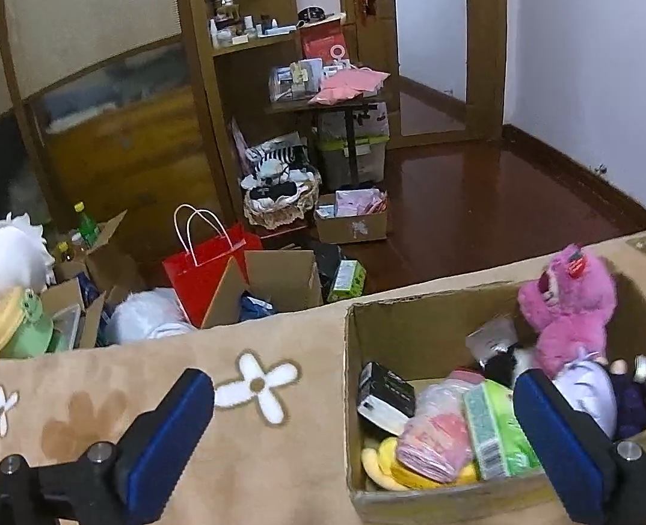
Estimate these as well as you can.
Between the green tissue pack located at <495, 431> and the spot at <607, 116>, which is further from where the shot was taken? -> The spot at <607, 116>
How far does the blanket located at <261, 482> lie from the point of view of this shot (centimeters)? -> 27.2 cm
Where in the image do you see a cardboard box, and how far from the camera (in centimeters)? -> <423, 500>, 16.0 cm
